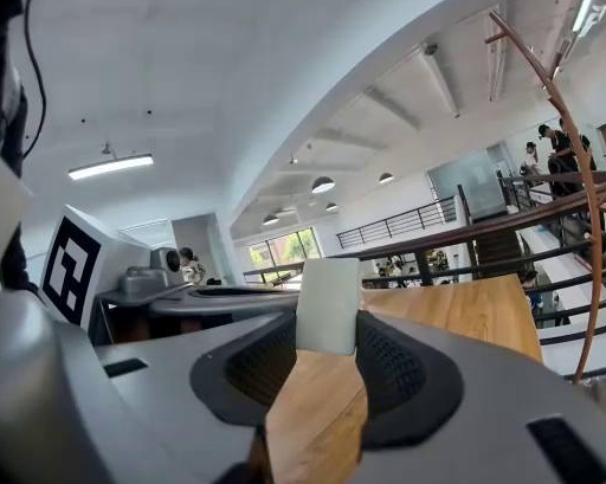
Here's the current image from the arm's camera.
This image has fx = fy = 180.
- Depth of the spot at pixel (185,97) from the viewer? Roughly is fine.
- The spot at pixel (185,97) sits 1.8 m from the camera.
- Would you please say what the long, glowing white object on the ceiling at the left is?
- It is a ceiling light.
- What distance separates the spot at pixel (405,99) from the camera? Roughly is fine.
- The depth at the spot at pixel (405,99) is 3.0 m.
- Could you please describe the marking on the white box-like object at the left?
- It has a black-and-white square marker pattern, like a fiducial tag.
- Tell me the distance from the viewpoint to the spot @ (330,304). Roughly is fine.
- The distance between the lens and the spot @ (330,304) is 0.1 m.
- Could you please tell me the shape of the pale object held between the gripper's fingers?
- Roughly rectangular block
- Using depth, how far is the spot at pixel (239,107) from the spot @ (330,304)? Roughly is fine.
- The 3D distance between the spot at pixel (239,107) and the spot @ (330,304) comes to 3.0 m.
